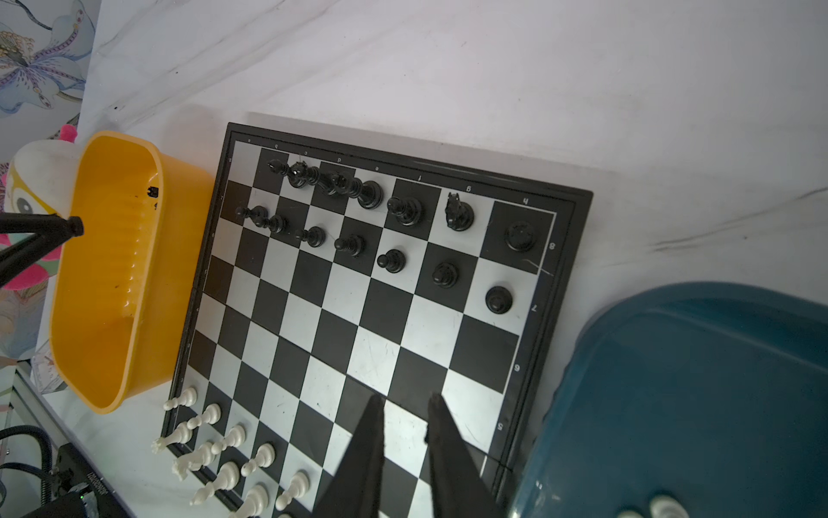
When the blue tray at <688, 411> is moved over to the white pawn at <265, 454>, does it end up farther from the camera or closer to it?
Farther.
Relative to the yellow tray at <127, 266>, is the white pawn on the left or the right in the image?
Right.
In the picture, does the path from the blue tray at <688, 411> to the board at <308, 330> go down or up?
Up.
